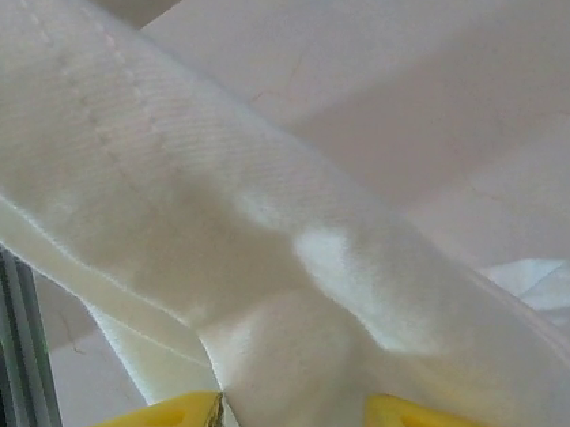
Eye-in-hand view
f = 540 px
- Estimate depth: point <552, 182>.
A. 302 millimetres
B. 727 millimetres
C. 469 millimetres
- A
- Distance between point <400, 138> and point <260, 199> please
A. 209 millimetres
B. 146 millimetres
C. 300 millimetres
- C
- Which one is more in the foreground, point <400, 138> or point <285, 104>?
A. point <400, 138>
B. point <285, 104>
- A
- I'm trying to figure out if point <389, 95> or point <260, 199> is closer to the camera. Which?
A. point <260, 199>
B. point <389, 95>
- A
